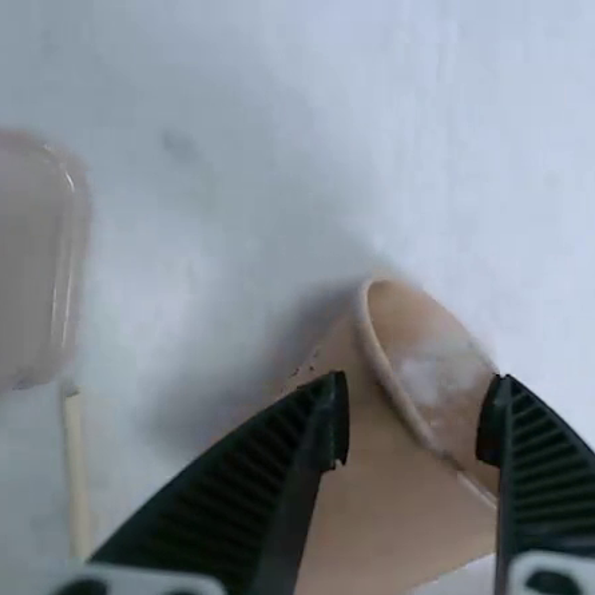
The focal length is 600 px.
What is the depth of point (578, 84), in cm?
16.2
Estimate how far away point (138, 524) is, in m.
0.087
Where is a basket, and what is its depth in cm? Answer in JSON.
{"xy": [11, 268], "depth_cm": 14.2}
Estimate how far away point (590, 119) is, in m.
0.165
